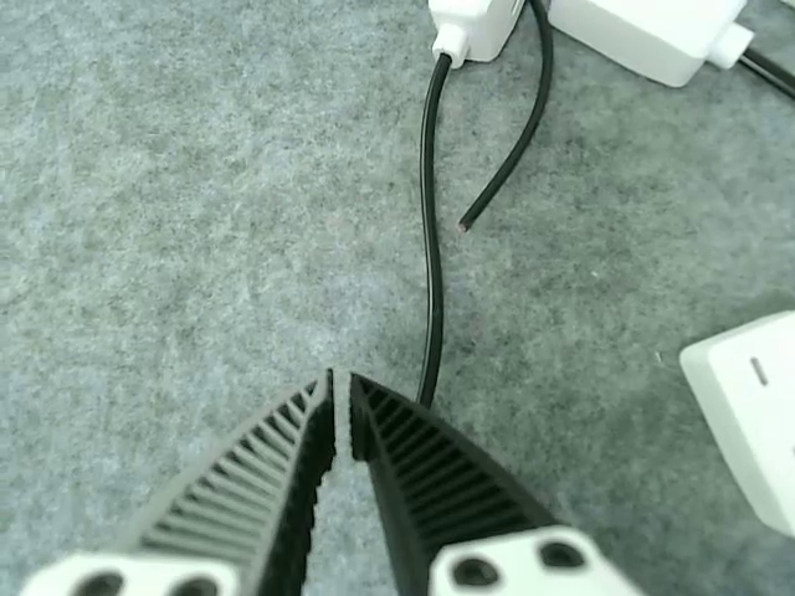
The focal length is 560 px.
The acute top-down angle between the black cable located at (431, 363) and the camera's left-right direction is 87 deg.
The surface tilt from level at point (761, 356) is 2 deg.
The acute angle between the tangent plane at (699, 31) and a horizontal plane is 21 deg.
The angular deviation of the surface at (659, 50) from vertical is 0 deg.
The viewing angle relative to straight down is 14 deg.
